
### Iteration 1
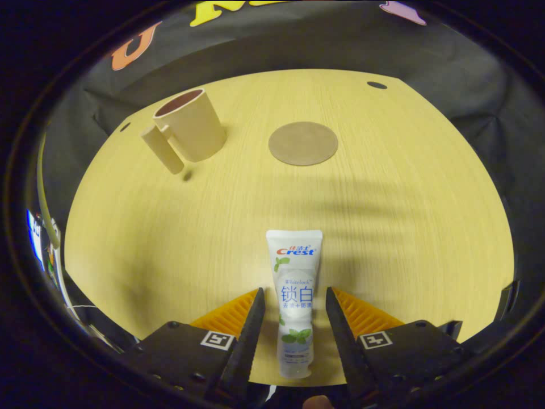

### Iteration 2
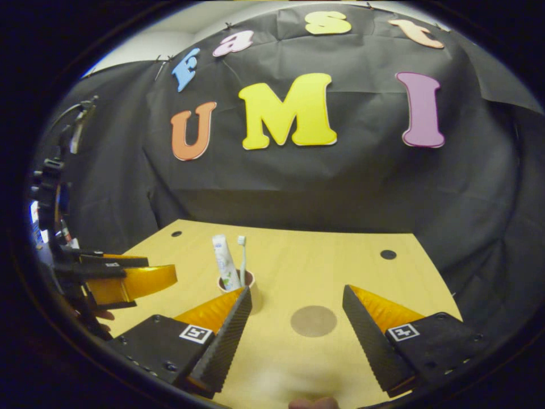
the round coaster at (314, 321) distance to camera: 291 mm.
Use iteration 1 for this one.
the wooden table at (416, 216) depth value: 143 mm.
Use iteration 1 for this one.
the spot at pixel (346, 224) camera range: 154 mm.
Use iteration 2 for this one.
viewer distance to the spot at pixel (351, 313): 101 mm.
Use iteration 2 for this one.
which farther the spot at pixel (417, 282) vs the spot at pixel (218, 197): The spot at pixel (218, 197).
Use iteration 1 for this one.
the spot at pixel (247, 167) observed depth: 201 mm.
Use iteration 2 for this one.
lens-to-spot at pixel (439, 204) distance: 426 mm.
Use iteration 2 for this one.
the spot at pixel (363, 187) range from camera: 535 mm.
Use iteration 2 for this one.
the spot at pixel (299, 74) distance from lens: 472 mm.
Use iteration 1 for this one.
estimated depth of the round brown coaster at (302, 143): 204 mm.
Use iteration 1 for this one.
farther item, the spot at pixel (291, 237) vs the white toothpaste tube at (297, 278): The spot at pixel (291, 237).
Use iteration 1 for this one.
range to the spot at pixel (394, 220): 146 mm.
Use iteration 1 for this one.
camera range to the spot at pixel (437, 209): 140 mm.
